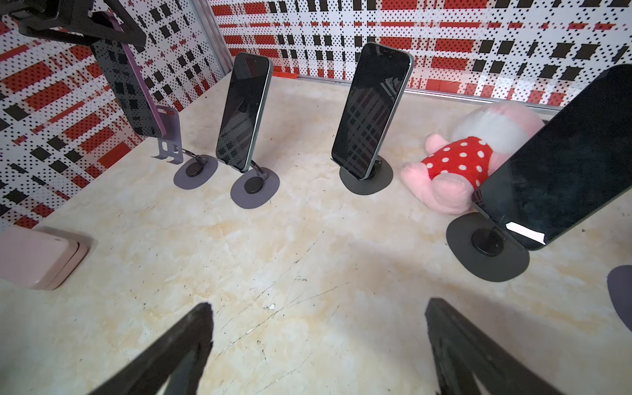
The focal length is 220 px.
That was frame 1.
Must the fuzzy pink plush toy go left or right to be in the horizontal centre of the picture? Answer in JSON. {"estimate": "left"}
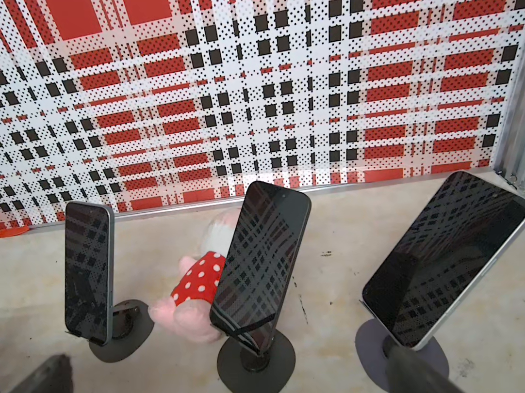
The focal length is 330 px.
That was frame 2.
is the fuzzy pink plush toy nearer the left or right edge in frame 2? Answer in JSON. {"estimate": "left"}
